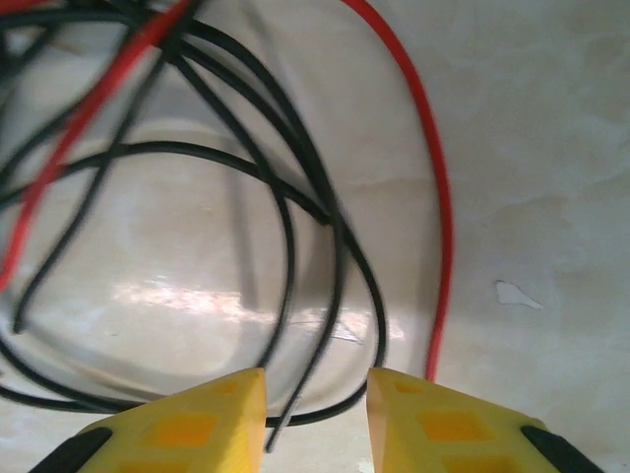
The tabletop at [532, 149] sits 10.3 cm from the camera.
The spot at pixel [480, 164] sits 10.4 cm from the camera.
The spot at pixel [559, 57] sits 9.6 cm from the camera.
